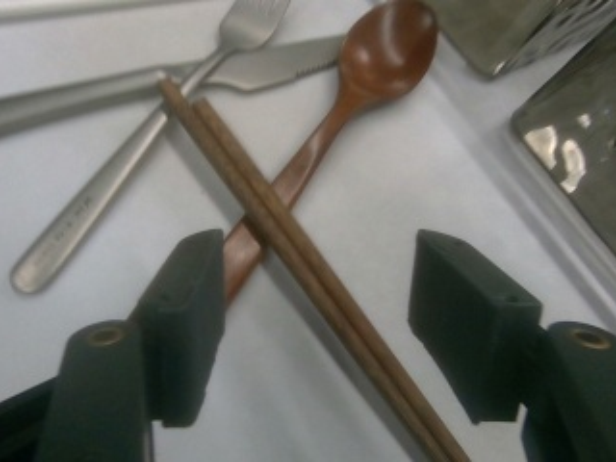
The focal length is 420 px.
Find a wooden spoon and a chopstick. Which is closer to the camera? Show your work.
Wooden spoon: at (387, 51), depth ≈ 18.7 cm
Chopstick: at (274, 222), depth ≈ 15.5 cm
Depths: 15.5 < 18.7
Answer: chopstick
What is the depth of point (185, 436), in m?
0.131
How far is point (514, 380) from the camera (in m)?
0.071
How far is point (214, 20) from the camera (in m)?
0.200
